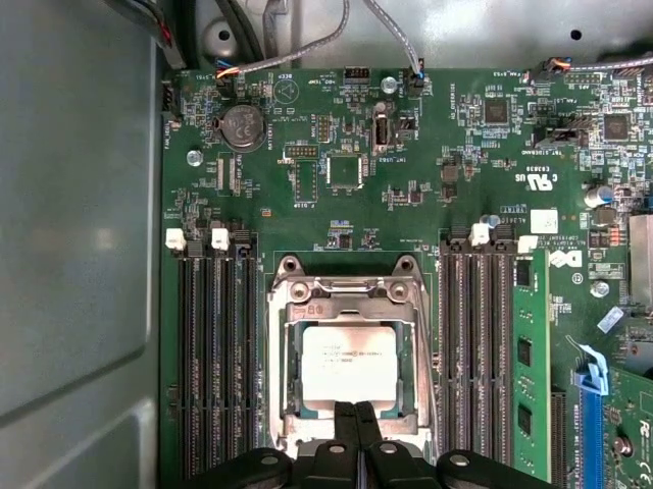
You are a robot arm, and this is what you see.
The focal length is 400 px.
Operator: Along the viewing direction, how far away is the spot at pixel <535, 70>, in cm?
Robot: approximately 19.1 centimeters
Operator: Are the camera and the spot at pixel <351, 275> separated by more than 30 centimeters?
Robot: no
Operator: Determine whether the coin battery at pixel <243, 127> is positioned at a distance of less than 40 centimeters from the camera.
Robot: yes
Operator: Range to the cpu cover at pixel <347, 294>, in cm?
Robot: approximately 18.9 centimeters
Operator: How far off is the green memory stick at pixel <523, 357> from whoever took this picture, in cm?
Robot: approximately 17.5 centimeters
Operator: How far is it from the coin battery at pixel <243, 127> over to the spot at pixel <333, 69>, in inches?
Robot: approximately 2.1 inches
